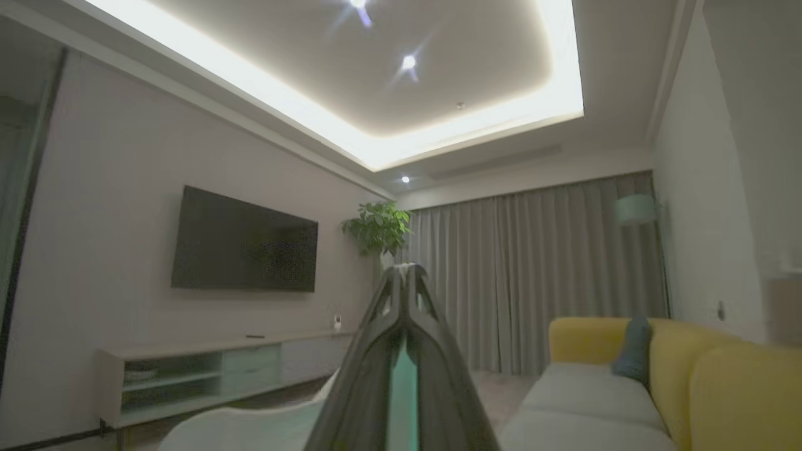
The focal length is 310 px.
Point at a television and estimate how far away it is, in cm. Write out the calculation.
Pixel: (245, 240)
Edges: (176, 236), (315, 255)
Apparent size = sqrt((315 - 176)^2 + (255 - 236)^2) = 140 px
Physical size: about 114.3 cm
Depth = focal length * physical size / apparent size = 310 * 114.3 / 140 = 253.1 cm
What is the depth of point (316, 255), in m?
2.99
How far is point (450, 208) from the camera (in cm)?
402.5
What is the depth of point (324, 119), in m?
2.99
